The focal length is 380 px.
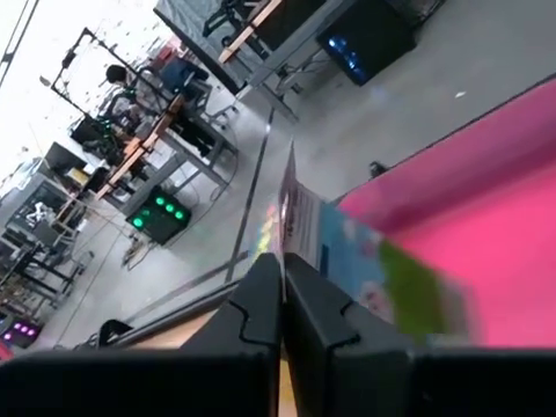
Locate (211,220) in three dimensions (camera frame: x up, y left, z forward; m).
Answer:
(-0.109, 0.610, 3.382)

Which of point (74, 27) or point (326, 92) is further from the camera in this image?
point (74, 27)

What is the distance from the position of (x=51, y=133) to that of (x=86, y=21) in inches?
55.37

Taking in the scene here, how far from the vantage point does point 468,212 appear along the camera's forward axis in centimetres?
32.3

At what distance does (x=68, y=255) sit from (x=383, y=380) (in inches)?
260.39

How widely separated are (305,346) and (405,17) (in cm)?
295.3

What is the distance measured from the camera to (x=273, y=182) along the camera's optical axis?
2882mm

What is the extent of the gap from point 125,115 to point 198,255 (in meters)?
1.648

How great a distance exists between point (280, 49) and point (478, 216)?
2.882 meters

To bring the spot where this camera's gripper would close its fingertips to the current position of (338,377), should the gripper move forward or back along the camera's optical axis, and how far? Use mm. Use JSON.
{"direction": "back", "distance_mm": 49}

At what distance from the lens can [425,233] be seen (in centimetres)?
34.3

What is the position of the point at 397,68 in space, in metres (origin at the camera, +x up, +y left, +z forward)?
(0.923, -0.785, 2.544)

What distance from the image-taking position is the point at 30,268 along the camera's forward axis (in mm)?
5201

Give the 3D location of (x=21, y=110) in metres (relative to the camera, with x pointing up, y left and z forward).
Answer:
(1.159, 3.034, 4.170)

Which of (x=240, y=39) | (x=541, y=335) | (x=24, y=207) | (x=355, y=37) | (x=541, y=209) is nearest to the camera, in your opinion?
(x=541, y=335)

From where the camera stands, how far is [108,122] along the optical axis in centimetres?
364.7

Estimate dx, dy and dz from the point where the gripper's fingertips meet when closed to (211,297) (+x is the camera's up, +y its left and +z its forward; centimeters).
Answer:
(-10.9, 9.7, 42.5)

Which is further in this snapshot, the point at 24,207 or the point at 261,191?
the point at 24,207

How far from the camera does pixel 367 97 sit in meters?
2.603

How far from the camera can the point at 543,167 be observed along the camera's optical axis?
0.298 m

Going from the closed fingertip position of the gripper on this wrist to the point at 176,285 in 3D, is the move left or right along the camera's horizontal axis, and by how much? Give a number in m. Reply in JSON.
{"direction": "left", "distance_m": 0.834}

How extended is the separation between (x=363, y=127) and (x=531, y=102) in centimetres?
218.0

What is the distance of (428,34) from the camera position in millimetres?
2542

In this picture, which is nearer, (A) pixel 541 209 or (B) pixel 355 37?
(A) pixel 541 209

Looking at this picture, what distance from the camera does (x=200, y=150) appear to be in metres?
3.984

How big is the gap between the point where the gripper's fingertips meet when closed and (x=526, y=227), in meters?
0.243

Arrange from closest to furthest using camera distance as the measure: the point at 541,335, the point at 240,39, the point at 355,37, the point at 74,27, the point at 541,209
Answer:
the point at 541,335
the point at 541,209
the point at 355,37
the point at 240,39
the point at 74,27
